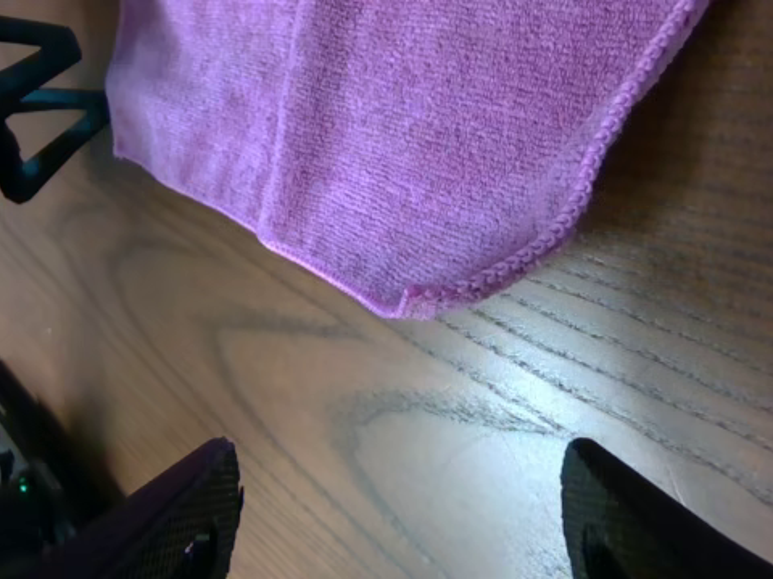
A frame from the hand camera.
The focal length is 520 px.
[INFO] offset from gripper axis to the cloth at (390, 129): 0.002 meters to the left / 0.046 meters up.
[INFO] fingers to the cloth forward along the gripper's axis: 0.111 meters.
